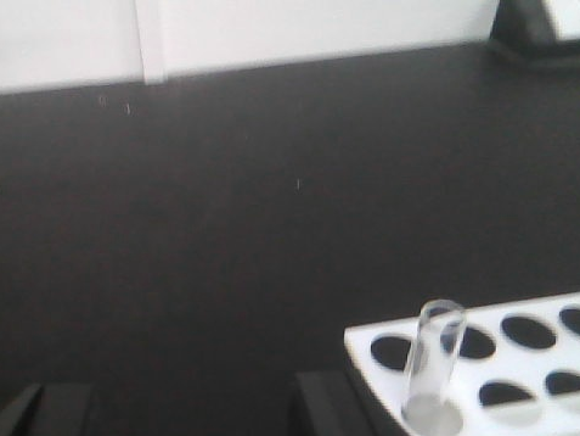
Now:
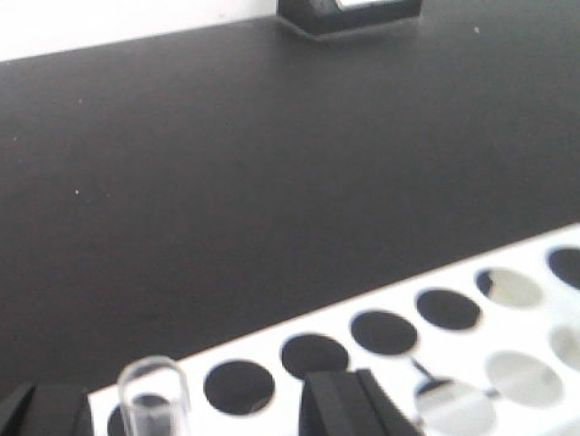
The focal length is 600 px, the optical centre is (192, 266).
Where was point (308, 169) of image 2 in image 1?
[512, 190]
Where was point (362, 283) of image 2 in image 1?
[557, 296]
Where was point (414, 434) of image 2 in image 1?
on the gripper
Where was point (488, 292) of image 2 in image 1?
out of view
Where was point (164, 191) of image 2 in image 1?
[374, 194]
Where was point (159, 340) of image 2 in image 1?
[368, 314]
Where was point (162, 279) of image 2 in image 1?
[371, 266]
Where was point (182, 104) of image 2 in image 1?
[393, 118]
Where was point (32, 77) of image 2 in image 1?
[258, 84]
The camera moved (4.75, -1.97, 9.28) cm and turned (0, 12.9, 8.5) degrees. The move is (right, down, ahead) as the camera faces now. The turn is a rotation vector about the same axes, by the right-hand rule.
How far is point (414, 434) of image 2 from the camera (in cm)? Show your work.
In image 1: it moves with the camera, so can't triangulate
Depth by eye ≈ 9.5 cm
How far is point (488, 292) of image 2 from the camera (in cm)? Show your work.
In image 1: out of view, so can't triangulate
Depth by eye ≈ 22.7 cm
